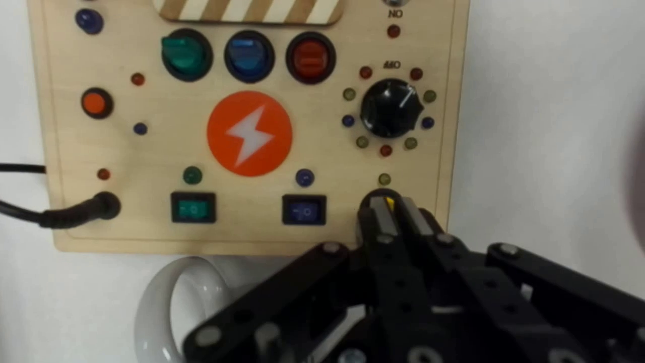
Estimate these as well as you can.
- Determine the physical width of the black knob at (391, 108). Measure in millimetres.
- 26 mm
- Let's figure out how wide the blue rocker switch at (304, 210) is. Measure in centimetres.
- 2.1 cm
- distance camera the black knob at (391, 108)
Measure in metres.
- 0.156 m
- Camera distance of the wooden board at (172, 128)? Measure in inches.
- 6.8 in
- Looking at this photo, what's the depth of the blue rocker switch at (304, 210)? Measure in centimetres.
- 18.0 cm
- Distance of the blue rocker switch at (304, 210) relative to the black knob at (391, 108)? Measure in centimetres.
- 6.3 cm
